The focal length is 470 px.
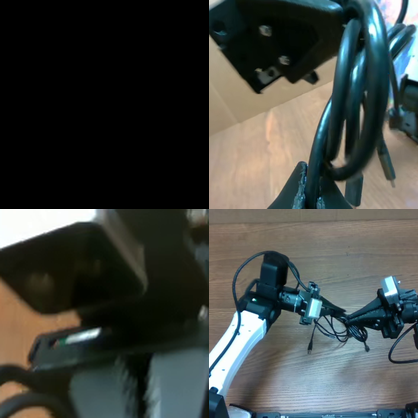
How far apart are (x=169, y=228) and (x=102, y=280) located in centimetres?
2.5

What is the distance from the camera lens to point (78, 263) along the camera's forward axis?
0.144 metres

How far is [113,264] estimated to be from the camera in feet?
0.478

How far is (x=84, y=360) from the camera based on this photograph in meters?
0.173

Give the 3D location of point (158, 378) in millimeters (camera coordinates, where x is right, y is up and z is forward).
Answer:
(15, -20, 157)

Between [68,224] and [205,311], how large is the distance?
6.9cm

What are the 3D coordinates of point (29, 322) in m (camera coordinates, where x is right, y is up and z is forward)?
(-0.132, -0.017, 0.843)

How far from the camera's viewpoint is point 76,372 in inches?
6.89

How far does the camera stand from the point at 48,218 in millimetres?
134

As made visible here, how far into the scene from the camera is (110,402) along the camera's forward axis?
0.161 metres

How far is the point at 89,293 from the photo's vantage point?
0.517 ft

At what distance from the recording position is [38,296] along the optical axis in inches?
6.13

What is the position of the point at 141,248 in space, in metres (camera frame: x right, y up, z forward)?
(0.011, 0.020, 0.153)

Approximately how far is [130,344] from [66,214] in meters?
0.058

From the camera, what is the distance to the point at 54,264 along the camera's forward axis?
14.4 centimetres

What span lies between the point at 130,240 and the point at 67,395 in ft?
0.215

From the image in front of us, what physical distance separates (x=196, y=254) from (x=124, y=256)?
28 millimetres
